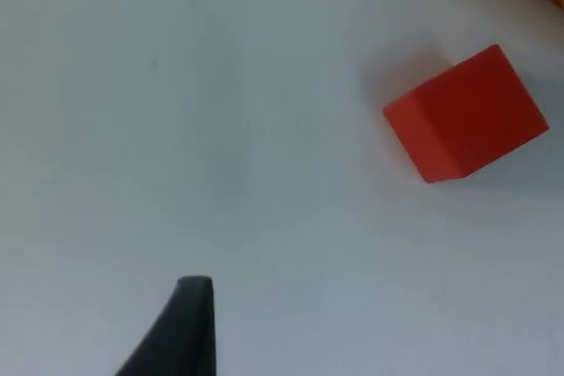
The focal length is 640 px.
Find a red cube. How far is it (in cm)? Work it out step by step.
Pixel: (465, 114)
Opposite edges: (407, 153), (522, 84)
Apparent size = sqrt((522 - 407)**2 + (153 - 84)**2) = 134 px
Physical size ~ 6.5 cm
Distance = focal length * physical size / apparent size = 640 * 6.5 / 134 = 31.0 cm
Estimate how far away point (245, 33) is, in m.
0.357
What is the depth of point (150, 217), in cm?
33.9
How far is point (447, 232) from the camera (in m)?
0.345
